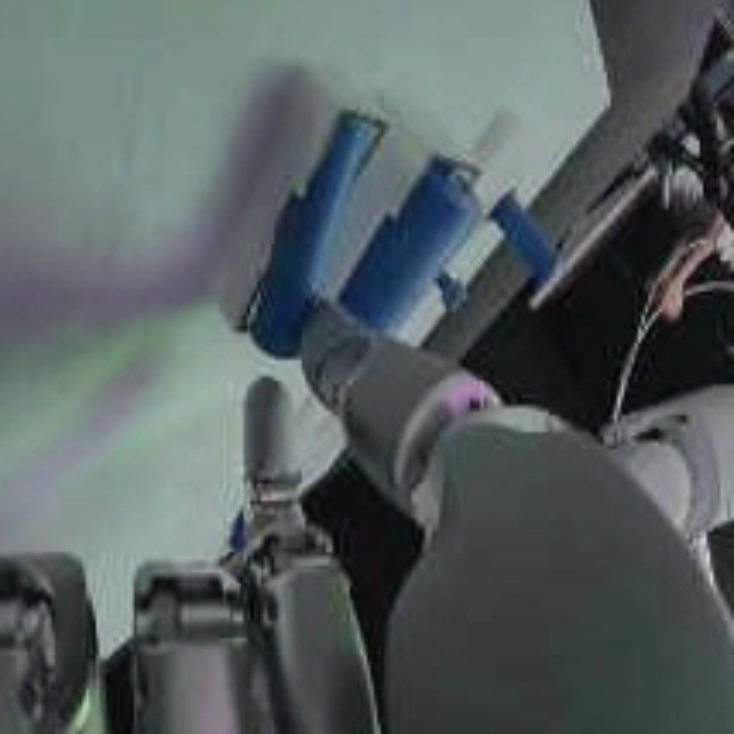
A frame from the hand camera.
checking depth order, the surface at <478, 118> or the surface at <708, 420> nearer the camera?

The surface at <478, 118>.

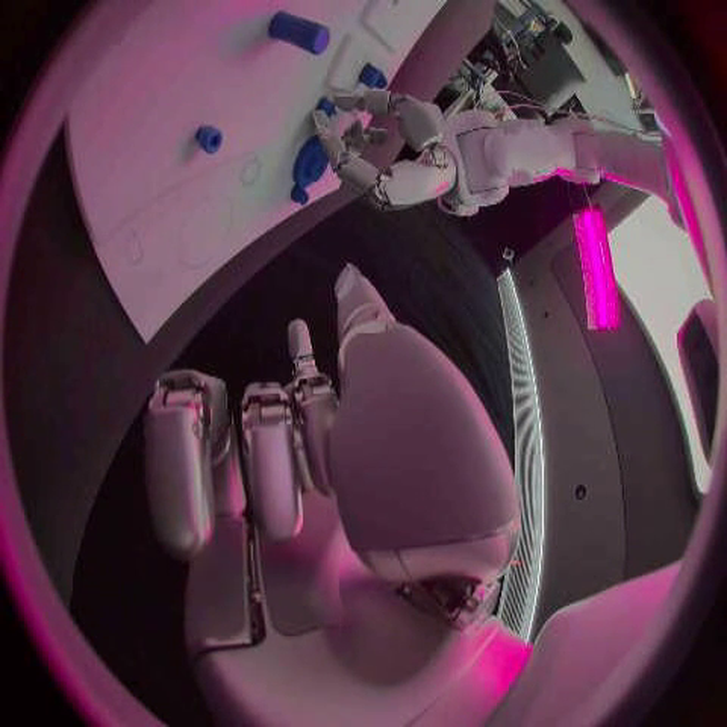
checking depth order, the surface at <267, 277> or the surface at <235, 202> nearer the camera?

The surface at <235, 202>.

